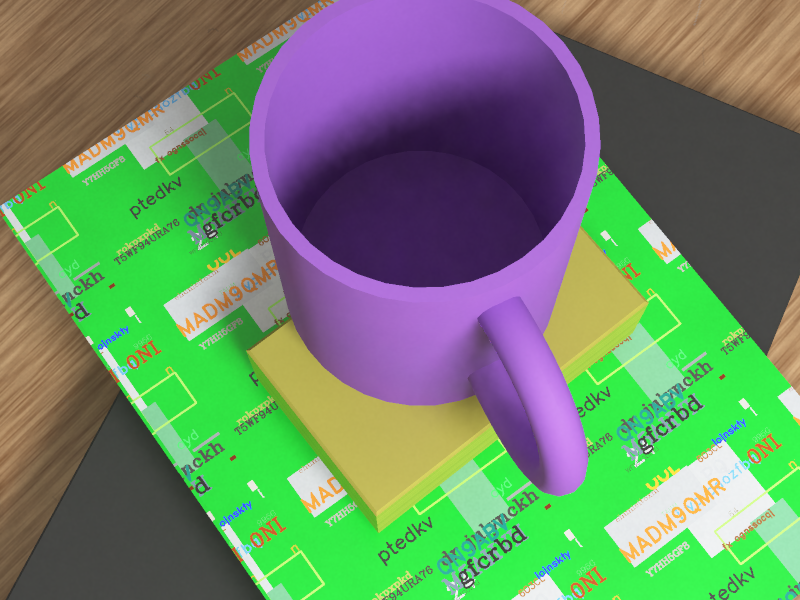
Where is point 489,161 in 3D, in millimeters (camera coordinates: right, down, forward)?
(23, -35, 365)

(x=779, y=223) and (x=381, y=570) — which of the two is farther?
(x=779, y=223)

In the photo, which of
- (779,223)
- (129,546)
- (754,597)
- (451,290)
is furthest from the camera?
(779,223)

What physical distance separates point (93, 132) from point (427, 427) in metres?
0.179

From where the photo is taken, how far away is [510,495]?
37.7cm

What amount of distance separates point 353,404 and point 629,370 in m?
0.080

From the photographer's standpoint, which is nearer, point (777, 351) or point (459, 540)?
point (459, 540)

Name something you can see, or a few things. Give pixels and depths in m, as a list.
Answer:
- mug (432, 200): 0.367 m

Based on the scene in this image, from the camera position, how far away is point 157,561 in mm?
400

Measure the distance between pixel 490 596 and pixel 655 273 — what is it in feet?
0.325

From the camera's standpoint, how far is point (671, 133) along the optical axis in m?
0.438

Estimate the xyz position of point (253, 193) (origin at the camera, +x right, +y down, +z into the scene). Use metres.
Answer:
(-0.041, -0.030, 0.403)

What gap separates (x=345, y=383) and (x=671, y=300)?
0.097 m

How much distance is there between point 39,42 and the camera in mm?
479

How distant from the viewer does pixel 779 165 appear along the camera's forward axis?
0.435 metres

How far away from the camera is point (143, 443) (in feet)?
1.344

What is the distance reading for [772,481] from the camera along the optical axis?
0.377m

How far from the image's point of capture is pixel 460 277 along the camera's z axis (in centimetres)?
36.1
